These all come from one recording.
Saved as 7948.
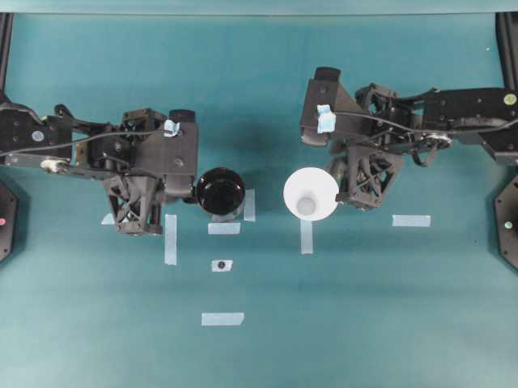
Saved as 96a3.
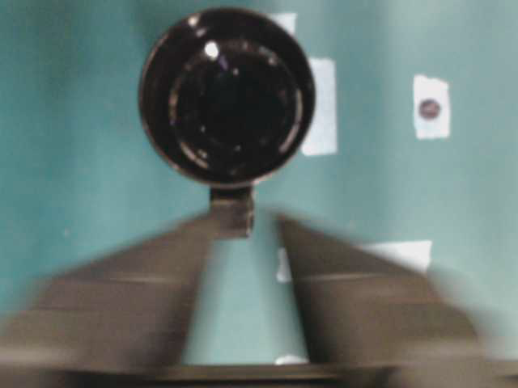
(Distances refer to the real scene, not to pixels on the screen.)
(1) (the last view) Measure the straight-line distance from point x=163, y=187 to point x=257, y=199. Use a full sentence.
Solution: The straight-line distance between point x=163, y=187 and point x=257, y=199 is 0.050 m.
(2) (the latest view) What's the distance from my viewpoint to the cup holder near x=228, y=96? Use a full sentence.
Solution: The range from the camera to the cup holder near x=228, y=96 is 0.260 m.
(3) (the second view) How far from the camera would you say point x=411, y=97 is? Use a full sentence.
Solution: By my estimate, point x=411, y=97 is 0.263 m from the camera.
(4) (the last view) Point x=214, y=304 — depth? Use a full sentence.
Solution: Point x=214, y=304 is at a depth of 0.274 m.
